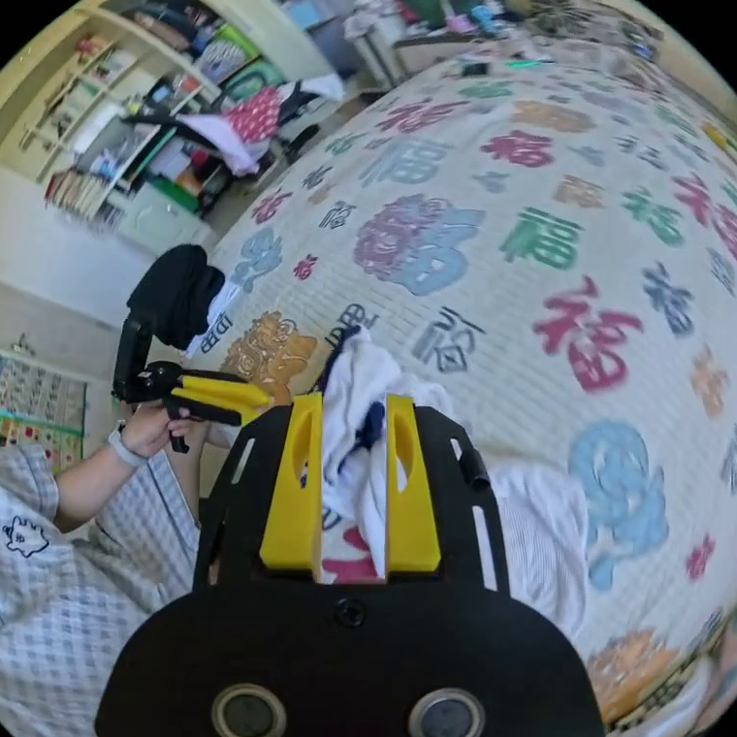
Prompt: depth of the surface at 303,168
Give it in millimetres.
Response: about 599 millimetres

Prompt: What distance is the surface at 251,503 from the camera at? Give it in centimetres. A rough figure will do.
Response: about 7 centimetres

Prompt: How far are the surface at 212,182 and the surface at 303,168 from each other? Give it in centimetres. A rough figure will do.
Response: about 206 centimetres

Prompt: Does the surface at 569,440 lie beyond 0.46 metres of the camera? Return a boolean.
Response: false

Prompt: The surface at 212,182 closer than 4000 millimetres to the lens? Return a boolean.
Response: true

